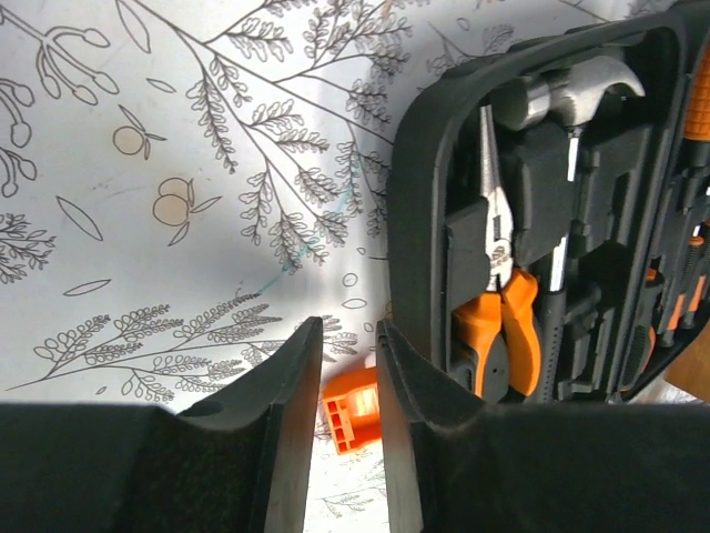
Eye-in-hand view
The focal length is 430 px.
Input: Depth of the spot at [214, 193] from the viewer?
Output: Roughly 12 cm.
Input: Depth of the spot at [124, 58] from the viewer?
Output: Roughly 10 cm.
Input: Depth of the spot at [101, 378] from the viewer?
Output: Roughly 12 cm.
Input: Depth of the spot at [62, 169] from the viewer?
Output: Roughly 10 cm.
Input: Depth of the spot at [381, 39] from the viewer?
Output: Roughly 13 cm.
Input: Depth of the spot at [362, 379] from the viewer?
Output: Roughly 18 cm.
